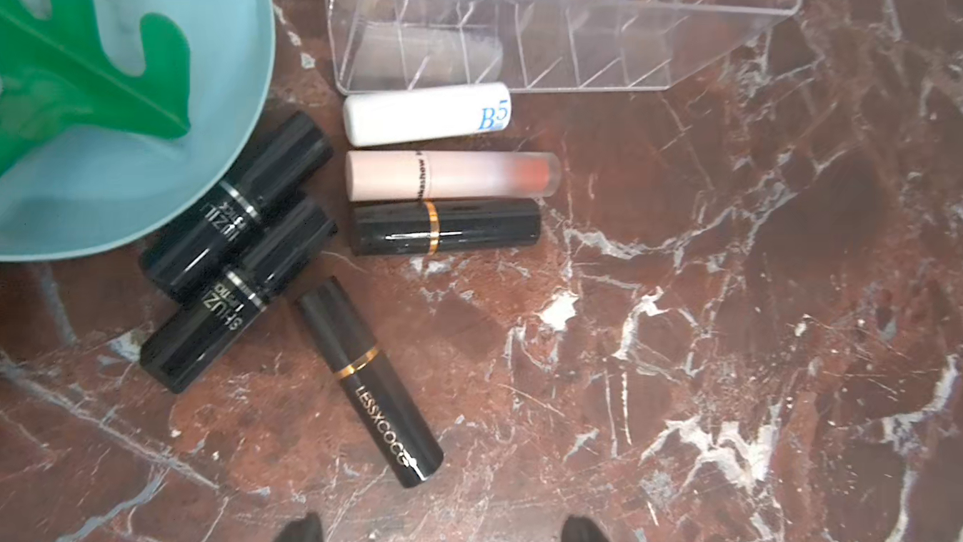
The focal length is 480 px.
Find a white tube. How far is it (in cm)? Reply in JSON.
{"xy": [426, 113], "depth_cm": 19.3}
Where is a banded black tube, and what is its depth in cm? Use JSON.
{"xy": [446, 227], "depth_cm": 19.0}
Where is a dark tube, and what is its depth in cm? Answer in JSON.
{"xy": [371, 382], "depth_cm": 17.5}
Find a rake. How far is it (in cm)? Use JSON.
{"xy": [66, 61], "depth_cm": 15.7}
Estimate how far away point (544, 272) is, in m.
0.224
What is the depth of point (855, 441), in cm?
28.0
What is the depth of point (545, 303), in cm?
22.2
